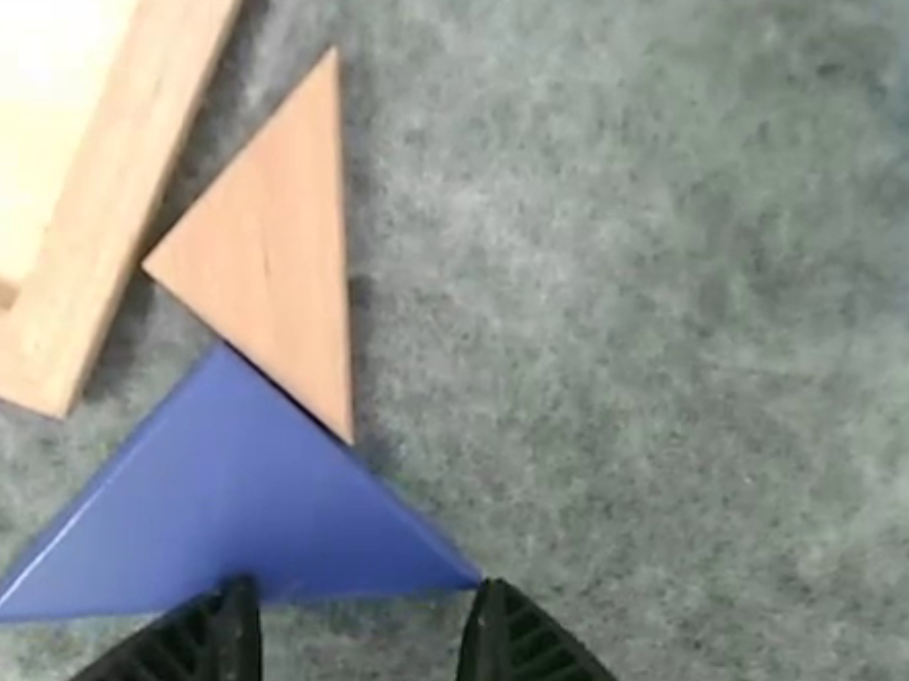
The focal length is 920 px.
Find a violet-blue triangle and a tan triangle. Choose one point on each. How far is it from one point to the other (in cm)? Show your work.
Violet-blue triangle: pixel (234, 511), depth: about 11.5 cm
Tan triangle: pixel (275, 257), depth: about 11.2 cm
Offset across the image: about 3.1 cm
Depth offset = 11.5 - 11.2 = 0.3 cm
Straight-line distance = sqrt(offset across the image^2 + depth offset^2) = sqrt(3.1^2 + 0.3^2) = 3.1 cm
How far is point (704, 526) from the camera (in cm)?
13.3
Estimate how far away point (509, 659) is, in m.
0.106
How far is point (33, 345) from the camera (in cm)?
11.3
